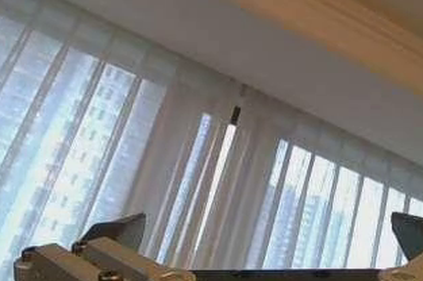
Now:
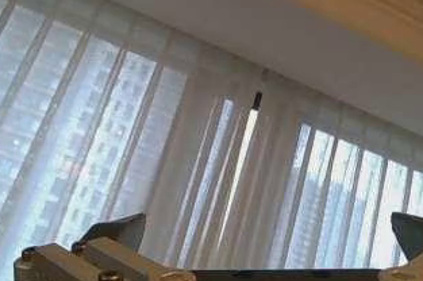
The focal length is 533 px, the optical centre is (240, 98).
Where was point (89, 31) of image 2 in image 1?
[69, 42]
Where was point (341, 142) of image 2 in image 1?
[318, 158]
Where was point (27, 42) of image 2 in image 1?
[6, 50]
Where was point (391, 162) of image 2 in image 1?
[367, 179]
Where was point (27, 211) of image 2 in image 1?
[3, 220]
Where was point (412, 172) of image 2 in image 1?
[388, 189]
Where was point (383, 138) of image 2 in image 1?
[359, 155]
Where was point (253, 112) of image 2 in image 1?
[231, 127]
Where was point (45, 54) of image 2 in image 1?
[25, 62]
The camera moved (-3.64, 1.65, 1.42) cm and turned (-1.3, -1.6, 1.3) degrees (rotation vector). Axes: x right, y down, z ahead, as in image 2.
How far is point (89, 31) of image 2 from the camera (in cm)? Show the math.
Same point in image 1: (69, 42)
Lens distortion: small
With the camera's turn undone = (69, 42) rotated by (1.3, 1.6, -1.3) degrees = (84, 34)
Disparity in x = 84 - 89 = -5 px, too small to triangulate
Estimated depth ≈ 265.9 cm
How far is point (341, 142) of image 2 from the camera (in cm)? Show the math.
Same point in image 1: (318, 158)
Lens distortion: small
With the camera's turn undone = (318, 158) rotated by (1.3, 1.6, -1.3) degrees = (334, 144)
Disparity in x = 334 - 341 = -7 px, too small to triangulate
Estimated depth ≈ 308.2 cm
